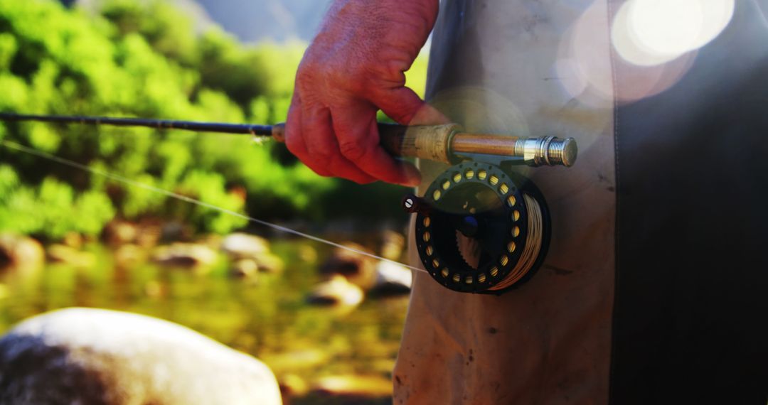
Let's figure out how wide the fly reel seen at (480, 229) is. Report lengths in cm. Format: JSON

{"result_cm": 8.8}

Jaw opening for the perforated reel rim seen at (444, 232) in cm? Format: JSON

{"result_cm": 9.0}

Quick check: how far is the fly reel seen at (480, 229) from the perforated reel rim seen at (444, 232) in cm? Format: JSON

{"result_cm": 2.9}

